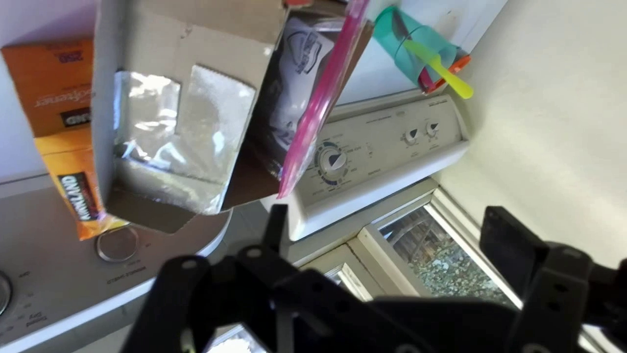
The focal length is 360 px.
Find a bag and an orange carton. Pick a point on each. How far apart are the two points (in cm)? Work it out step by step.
Bag: at (318, 108), depth ≈ 31.3 cm
Orange carton: at (60, 92), depth ≈ 32.7 cm
Difference in the image plane ≈ 23.5 cm
Depth difference = 32.7 − 31.3 = 1.4 cm
Total distance = √(difference in the image plane² + depth difference²) = √(23.5² + 1.4²) = 23.5 cm
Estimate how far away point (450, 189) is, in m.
1.29
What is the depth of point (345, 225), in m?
1.02
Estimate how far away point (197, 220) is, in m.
0.58
